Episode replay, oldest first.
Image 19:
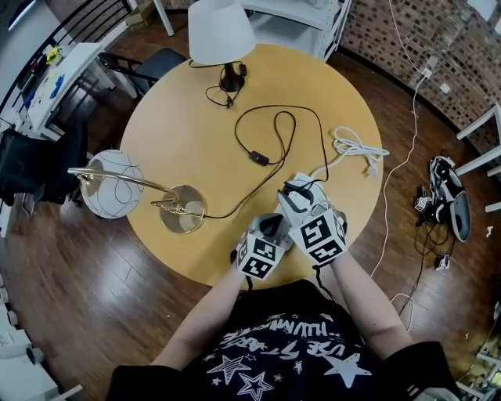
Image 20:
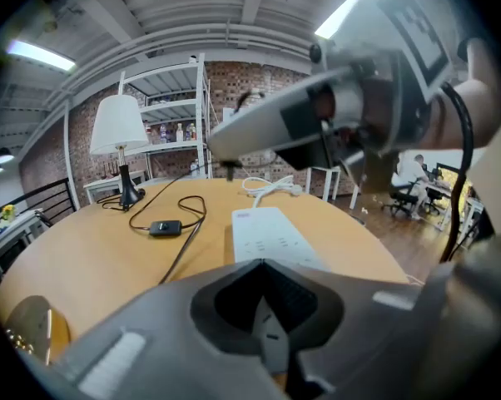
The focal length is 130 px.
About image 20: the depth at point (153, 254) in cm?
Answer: 14.8
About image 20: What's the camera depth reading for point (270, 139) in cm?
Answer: 8.1
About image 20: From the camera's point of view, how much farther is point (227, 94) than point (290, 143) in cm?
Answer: 126.7
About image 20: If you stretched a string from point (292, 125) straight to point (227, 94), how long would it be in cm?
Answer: 189.4
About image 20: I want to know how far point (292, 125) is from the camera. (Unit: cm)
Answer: 7.1
